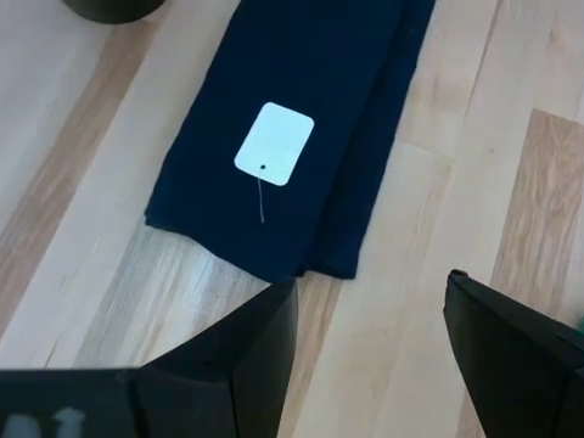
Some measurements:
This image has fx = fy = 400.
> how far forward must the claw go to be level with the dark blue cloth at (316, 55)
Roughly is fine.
188 millimeters
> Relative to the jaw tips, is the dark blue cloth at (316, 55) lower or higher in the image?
Higher
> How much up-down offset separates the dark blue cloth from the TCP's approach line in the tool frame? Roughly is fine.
Up by 71 millimeters
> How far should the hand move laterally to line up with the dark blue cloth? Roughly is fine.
Left by 21 millimeters
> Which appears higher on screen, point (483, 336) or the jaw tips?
The jaw tips
